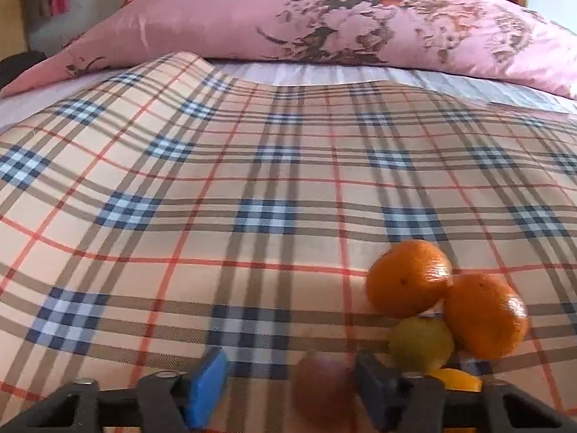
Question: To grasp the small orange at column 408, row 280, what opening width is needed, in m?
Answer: 0.042 meters

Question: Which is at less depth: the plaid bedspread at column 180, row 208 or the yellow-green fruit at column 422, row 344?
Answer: The yellow-green fruit

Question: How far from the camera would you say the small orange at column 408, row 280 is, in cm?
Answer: 16.7 centimeters

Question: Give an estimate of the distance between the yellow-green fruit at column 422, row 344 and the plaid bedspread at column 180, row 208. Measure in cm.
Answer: 18.8 centimeters

